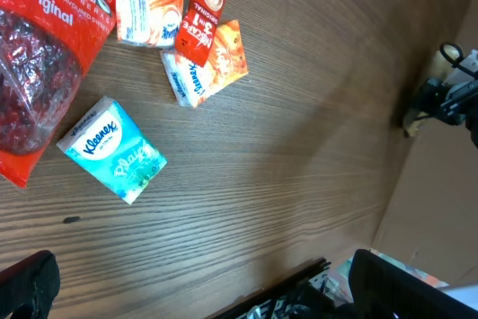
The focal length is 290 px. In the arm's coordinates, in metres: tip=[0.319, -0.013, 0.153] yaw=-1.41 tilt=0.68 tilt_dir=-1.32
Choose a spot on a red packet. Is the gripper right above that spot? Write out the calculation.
Red packet: at (195, 39)
Going straight down, the gripper lands at: (71, 146)
Error right in the image ≈ 0.101 m
Error up in the image ≈ 0.068 m
Image right, in the arm's axes = (cos(yaw), sin(yaw)) = (cos(-1.41), sin(-1.41)) = (0.160, -0.987)
Image up, in the arm's axes = (-sin(yaw), cos(yaw)) = (0.987, 0.160)
Move = error right × image right + error up × image up = 0.101 × (0.160, -0.987) + 0.068 × (0.987, 0.160) = (0.083, -0.089) m
Target = tip + move = (0.319, -0.013) + (0.083, -0.089) = (0.402, -0.102) m
Distance to move = √(0.083² + (-0.089)²) = 0.122 m
Lined up (within 0.02 m)? 0.122 ≥ 0.02, so no
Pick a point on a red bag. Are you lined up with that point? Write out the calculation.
Red bag: at (7, 50)
Going straight down, the gripper lands at: (71, 146)
Error right in the image ≈ -0.028 m
Error up in the image ≈ 0.062 m
Image right, in the arm's axes = (cos(yaw), sin(yaw)) = (cos(-1.41), sin(-1.41)) = (0.160, -0.987)
Image up, in the arm's axes = (-sin(yaw), cos(yaw)) = (0.987, 0.160)
Move = error right × image right + error up × image up = -0.028 × (0.160, -0.987) + 0.062 × (0.987, 0.160) = (0.057, 0.038) m
Target = tip + move = (0.319, -0.013) + (0.057, 0.038) = (0.376, 0.025) m
Distance to move = √(0.057² + 0.038²) = 0.069 m
Lined up (within 0.02 m)? 0.069 ≥ 0.02, so no
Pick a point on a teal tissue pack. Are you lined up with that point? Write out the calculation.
Teal tissue pack: at (105, 144)
Going straight down, the gripper lands at: (71, 146)
Error right in the image ≈ 0.022 m
Error up in the image ≈ -0.003 m
Image right, in the arm's axes = (cos(yaw), sin(yaw)) = (cos(-1.41), sin(-1.41)) = (0.160, -0.987)
Image up, in the arm's axes = (-sin(yaw), cos(yaw)) = (0.987, 0.160)
Move = error right × image right + error up × image up = 0.022 × (0.160, -0.987) + (-0.003) × (0.987, 0.160) = (0.001, -0.022) m
Target = tip + move = (0.319, -0.013) + (0.001, -0.022) = (0.320, -0.035) m
Distance to move = √(0.001² + (-0.022)²) = 0.022 m
Lined up (within 0.02 m)? 0.022 ≥ 0.02, so no
